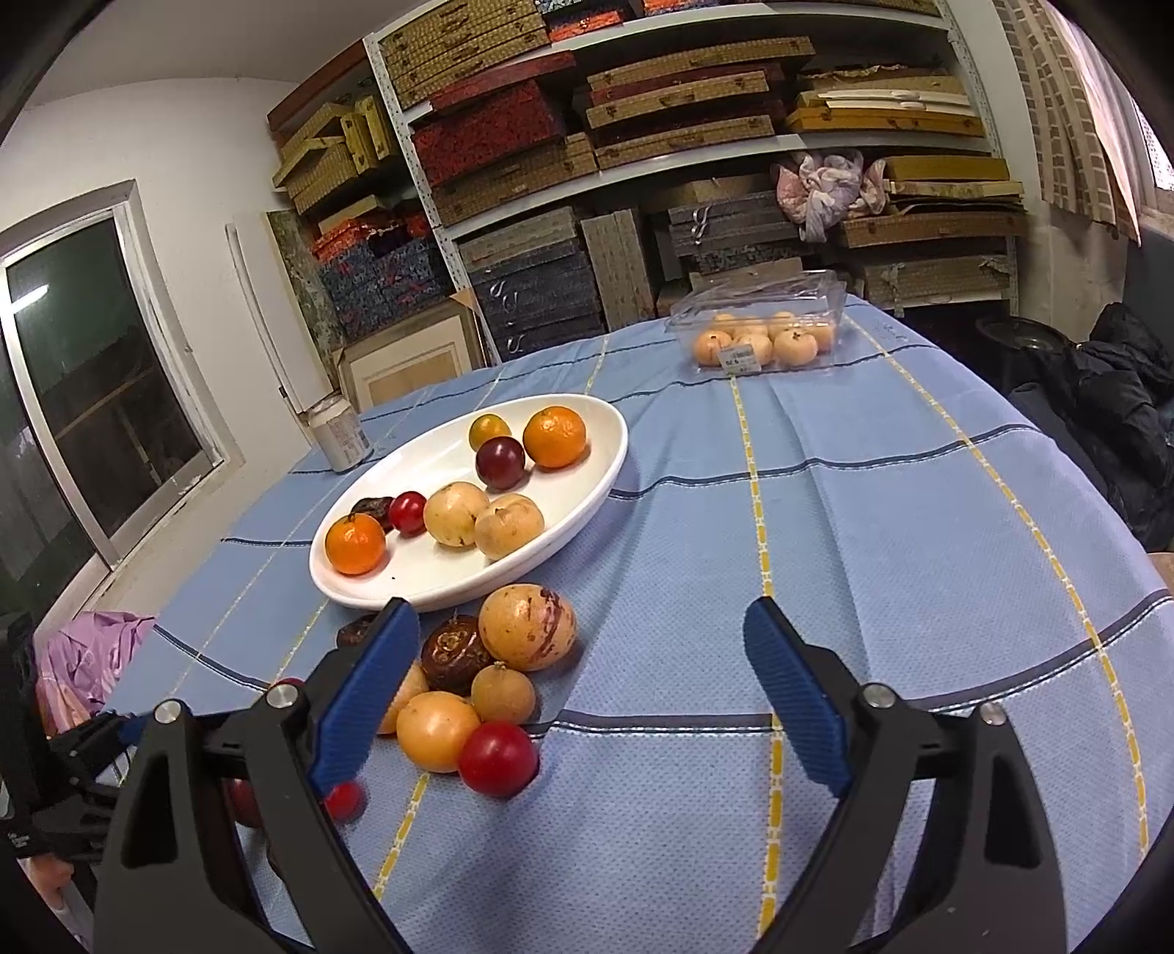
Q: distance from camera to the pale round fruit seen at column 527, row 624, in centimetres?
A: About 18.4 cm from the camera.
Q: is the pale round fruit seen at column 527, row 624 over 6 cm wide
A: nope
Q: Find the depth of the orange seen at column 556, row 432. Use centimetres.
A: Depth: 33.0 cm.
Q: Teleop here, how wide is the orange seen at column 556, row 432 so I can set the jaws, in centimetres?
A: Something like 4.7 cm.
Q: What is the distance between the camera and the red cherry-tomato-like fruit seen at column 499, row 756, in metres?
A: I'd estimate 0.145 m.
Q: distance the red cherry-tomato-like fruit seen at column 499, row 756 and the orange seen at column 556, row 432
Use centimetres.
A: Looks like 23.3 cm.
